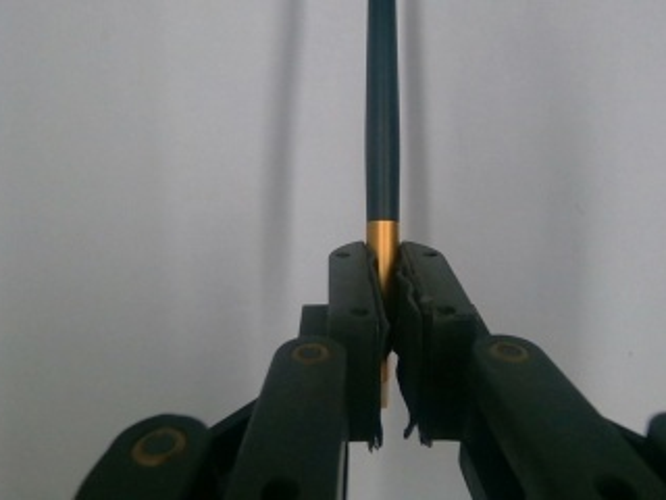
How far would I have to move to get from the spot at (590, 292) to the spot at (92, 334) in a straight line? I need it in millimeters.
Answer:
The actual distance between the spot at (590, 292) and the spot at (92, 334) is close to 193 mm.
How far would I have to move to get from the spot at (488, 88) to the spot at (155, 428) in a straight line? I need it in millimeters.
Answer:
The actual distance between the spot at (488, 88) and the spot at (155, 428) is close to 163 mm.
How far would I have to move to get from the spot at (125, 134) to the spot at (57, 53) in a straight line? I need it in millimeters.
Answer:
The actual distance between the spot at (125, 134) and the spot at (57, 53) is close to 37 mm.
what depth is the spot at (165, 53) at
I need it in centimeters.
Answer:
The spot at (165, 53) sits 16.4 cm from the camera.
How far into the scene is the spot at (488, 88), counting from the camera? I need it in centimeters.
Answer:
The z-distance from the camera to the spot at (488, 88) is 17.0 cm.
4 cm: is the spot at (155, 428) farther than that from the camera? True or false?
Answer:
true
